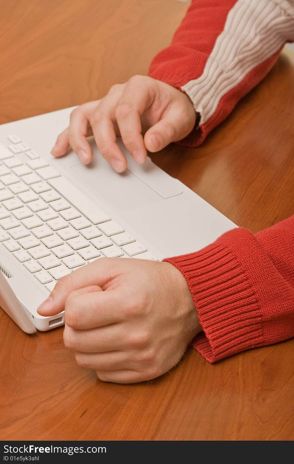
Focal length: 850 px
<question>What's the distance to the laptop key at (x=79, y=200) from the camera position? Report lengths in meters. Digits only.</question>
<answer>0.845</answer>
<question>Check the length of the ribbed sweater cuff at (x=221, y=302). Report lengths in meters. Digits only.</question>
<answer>0.095</answer>
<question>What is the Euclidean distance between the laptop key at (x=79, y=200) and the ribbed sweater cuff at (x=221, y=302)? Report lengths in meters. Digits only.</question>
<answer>0.195</answer>
